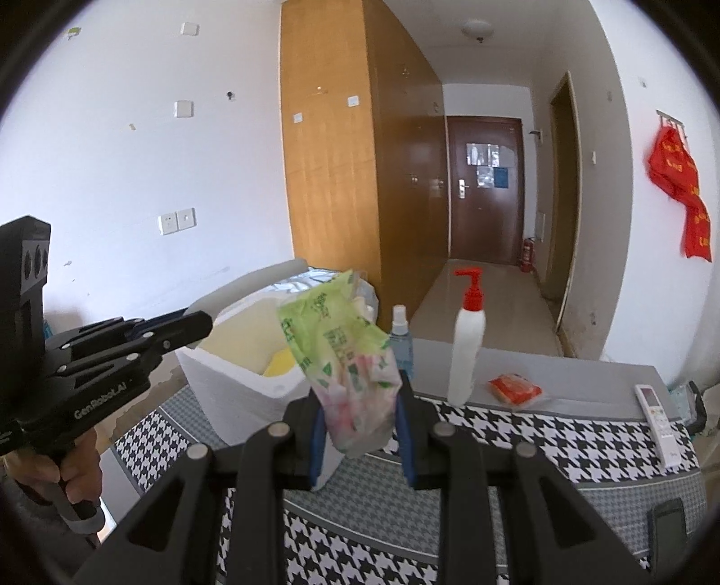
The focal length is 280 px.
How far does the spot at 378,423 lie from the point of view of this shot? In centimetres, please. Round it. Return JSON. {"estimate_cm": 10}
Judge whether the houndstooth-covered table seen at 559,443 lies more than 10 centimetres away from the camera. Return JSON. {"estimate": true}
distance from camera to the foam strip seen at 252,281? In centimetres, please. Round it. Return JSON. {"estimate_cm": 18}
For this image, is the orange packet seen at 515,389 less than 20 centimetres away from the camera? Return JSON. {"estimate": false}
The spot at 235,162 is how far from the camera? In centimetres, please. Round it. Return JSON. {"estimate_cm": 116}
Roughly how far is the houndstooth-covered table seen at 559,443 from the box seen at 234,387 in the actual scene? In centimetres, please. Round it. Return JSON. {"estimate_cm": 40}
